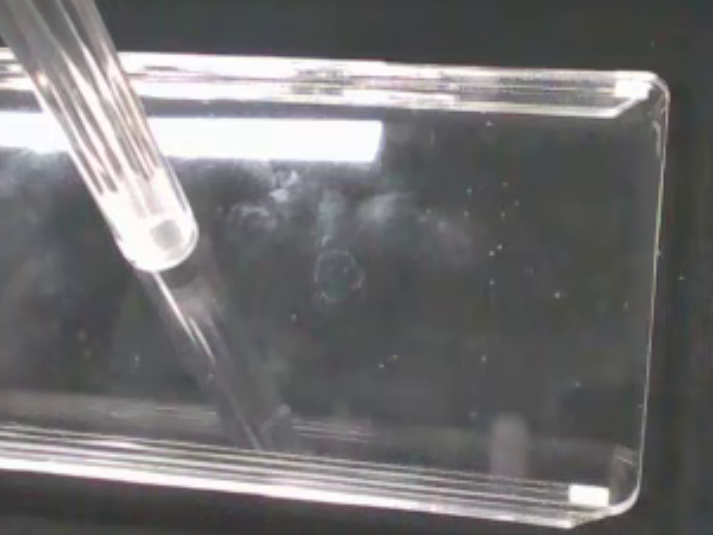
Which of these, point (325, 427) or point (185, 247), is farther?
point (185, 247)

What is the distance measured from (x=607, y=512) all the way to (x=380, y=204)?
0.258 ft

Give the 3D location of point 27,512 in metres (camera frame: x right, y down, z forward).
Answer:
(-0.062, 0.046, 0.275)

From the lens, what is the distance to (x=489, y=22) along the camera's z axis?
319mm

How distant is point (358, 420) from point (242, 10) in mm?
111

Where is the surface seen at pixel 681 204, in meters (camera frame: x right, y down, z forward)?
(0.064, -0.012, 0.286)

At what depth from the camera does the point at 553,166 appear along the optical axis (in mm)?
293

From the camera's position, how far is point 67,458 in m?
0.278

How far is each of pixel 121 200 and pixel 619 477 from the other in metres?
0.105

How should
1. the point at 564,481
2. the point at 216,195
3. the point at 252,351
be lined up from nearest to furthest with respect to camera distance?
the point at 564,481, the point at 252,351, the point at 216,195

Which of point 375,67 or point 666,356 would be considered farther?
point 375,67

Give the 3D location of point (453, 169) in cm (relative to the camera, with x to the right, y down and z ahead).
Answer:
(2.0, -2.0, 29.7)

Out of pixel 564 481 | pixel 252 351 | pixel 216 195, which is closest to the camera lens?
pixel 564 481

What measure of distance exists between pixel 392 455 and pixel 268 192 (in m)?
0.066

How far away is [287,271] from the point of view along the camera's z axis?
290 millimetres

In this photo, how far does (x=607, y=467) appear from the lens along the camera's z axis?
0.849ft

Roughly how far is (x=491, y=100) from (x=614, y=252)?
4.6 centimetres

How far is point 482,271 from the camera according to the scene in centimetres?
28.3

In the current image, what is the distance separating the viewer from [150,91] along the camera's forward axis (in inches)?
12.66

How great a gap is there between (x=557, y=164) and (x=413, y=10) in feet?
0.186

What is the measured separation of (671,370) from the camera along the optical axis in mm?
268

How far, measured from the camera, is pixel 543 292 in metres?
0.279

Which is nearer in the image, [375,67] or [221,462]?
[221,462]
